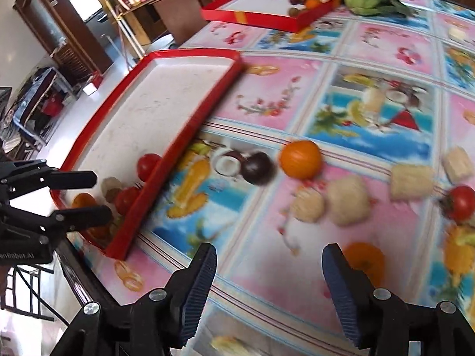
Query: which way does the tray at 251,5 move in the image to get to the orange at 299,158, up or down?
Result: Down.
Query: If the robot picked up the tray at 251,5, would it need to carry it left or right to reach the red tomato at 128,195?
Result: Left.
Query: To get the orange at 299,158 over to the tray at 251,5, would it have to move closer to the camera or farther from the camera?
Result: Farther.
